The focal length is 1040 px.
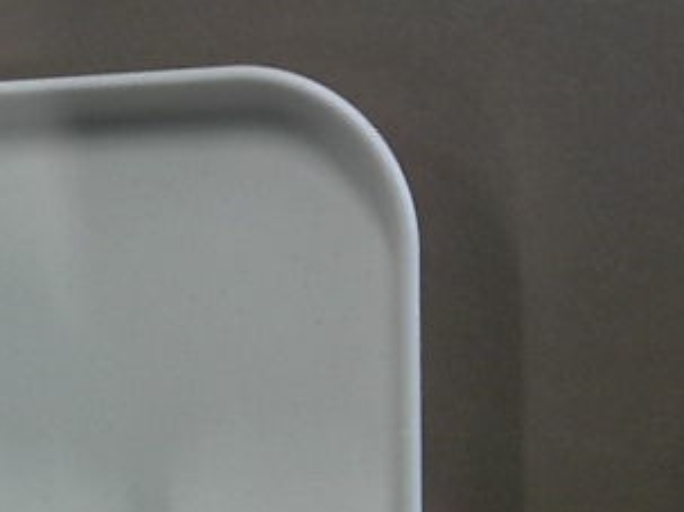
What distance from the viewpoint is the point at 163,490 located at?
216 millimetres

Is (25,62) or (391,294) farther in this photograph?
(25,62)

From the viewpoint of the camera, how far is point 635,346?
0.646 feet

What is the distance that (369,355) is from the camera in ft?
0.672

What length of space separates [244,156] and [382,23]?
1.49 inches

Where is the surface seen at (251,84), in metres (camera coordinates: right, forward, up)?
(-0.018, 0.202, 0.033)

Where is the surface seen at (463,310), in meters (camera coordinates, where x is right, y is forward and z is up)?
(0.023, 0.203, -0.010)

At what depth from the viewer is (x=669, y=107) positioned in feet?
0.636

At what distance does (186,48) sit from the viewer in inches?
8.44

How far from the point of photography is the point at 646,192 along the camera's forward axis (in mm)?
195

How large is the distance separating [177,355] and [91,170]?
4.3 cm

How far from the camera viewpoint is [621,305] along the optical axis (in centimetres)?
19.7

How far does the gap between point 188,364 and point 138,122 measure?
0.051 meters

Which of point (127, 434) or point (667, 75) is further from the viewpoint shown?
point (127, 434)

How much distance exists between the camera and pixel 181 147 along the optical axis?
212mm

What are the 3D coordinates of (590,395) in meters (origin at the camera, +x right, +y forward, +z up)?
(0.046, 0.199, -0.026)

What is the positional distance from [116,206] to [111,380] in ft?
0.121

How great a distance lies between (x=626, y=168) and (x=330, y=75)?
0.059m

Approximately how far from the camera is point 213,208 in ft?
0.693

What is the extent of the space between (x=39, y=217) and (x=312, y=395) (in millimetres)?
70

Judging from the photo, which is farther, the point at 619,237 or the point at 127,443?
the point at 127,443
